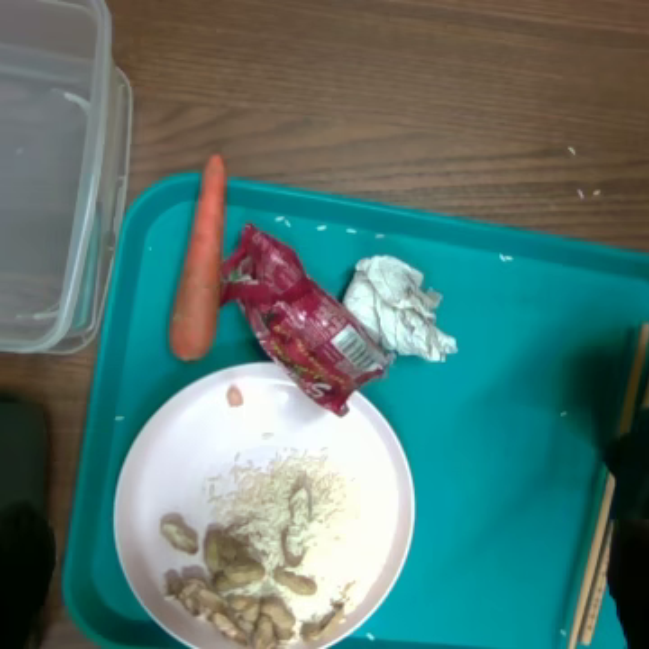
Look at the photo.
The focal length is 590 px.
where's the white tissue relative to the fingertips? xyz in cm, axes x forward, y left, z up (26.9, -3.4, 5.0)
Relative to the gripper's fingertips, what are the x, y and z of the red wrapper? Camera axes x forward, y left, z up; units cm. (27.7, 1.1, 2.5)
